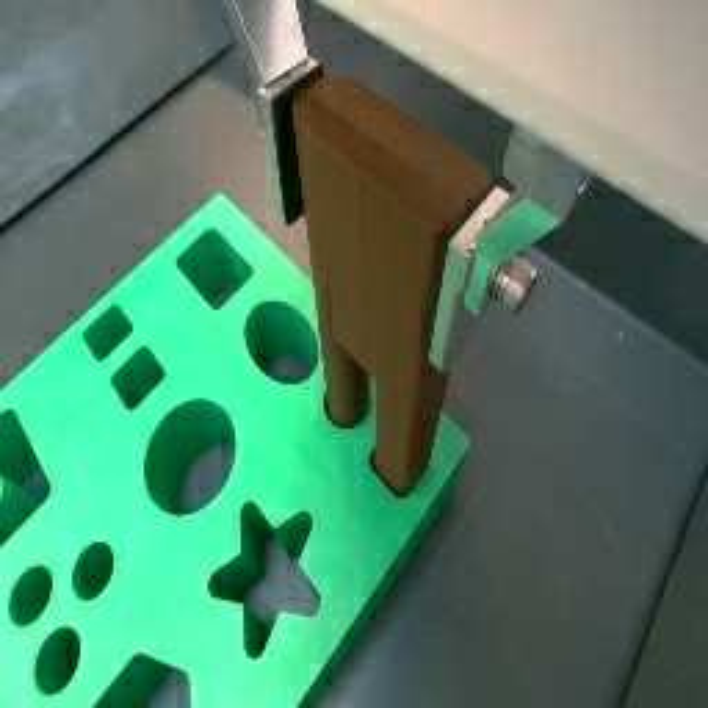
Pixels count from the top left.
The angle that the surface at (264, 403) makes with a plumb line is 90 degrees.
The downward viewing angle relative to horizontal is 58 degrees.
